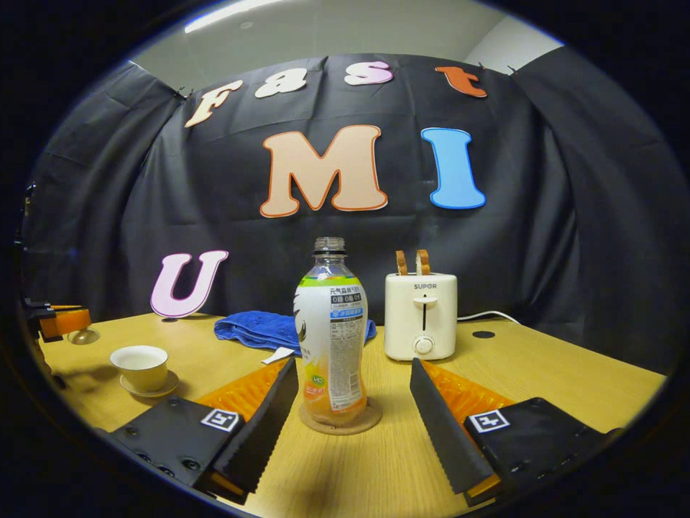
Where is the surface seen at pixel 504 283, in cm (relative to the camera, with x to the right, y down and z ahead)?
(51.6, 8.7, 61.7)

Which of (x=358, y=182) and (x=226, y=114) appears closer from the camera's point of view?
(x=358, y=182)

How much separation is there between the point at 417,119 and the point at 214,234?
92.6cm

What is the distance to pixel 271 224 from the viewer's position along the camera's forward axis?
0.767 m

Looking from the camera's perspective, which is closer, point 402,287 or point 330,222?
point 402,287

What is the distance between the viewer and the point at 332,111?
0.709 m

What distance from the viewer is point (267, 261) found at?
79.4 centimetres

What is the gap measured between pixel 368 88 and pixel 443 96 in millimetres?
302

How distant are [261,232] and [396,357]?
0.642m

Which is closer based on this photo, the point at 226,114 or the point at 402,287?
the point at 402,287

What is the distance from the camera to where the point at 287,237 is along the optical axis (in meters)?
0.761

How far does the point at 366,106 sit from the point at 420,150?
294 millimetres

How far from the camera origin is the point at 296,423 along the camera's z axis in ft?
0.666

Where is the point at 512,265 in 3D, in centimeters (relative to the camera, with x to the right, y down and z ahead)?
(54.6, 2.3, 61.2)

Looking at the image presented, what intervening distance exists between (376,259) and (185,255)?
2.660ft

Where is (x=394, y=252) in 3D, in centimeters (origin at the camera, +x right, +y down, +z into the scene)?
(15.5, -2.4, 70.6)

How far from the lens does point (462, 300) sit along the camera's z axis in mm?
645

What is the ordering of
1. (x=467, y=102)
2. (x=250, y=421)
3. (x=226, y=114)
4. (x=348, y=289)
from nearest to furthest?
(x=250, y=421), (x=348, y=289), (x=467, y=102), (x=226, y=114)

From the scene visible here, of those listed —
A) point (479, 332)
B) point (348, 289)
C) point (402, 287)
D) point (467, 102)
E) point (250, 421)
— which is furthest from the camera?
point (467, 102)

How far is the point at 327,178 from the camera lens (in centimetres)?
69.9

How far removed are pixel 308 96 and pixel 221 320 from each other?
3.201ft

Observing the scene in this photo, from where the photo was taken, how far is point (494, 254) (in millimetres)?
624

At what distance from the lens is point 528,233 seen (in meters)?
0.600
